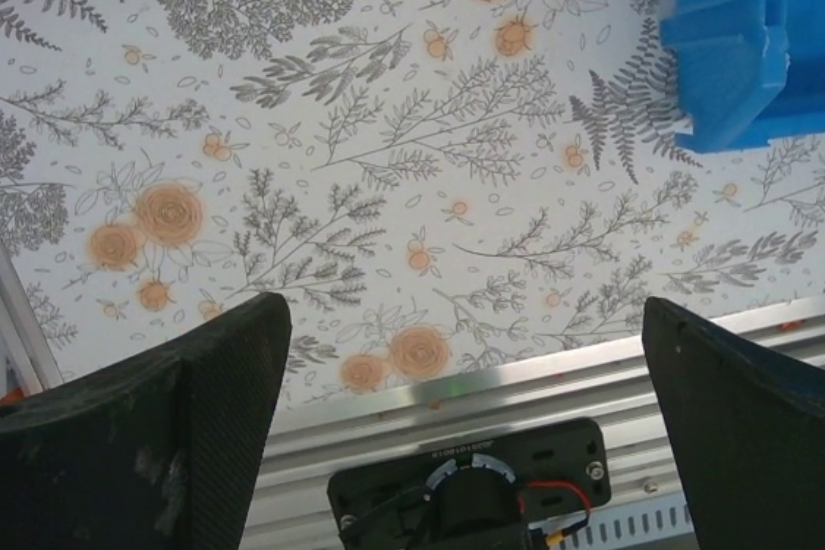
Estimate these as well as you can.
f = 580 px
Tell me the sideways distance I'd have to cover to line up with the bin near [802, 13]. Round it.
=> 21 cm right
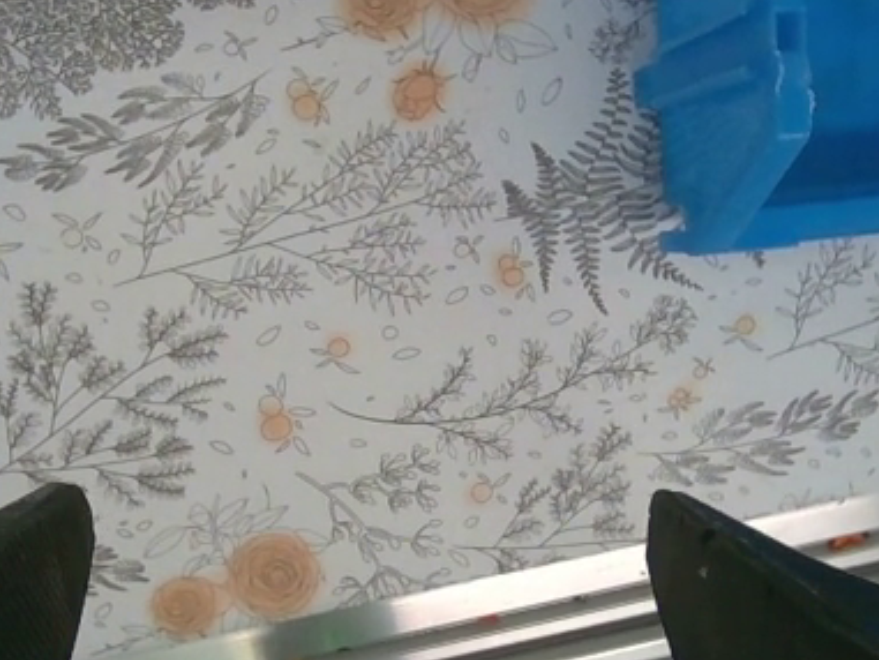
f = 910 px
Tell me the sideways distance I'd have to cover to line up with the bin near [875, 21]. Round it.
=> 21 cm right
